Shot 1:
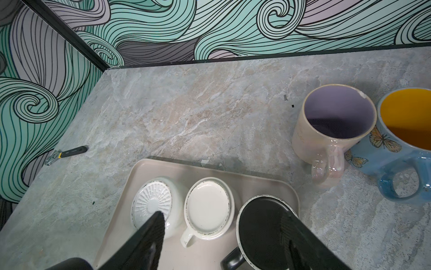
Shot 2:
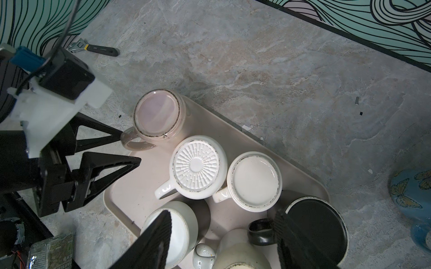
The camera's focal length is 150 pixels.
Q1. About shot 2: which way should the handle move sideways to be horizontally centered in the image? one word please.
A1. right

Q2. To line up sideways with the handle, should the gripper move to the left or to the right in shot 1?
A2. right

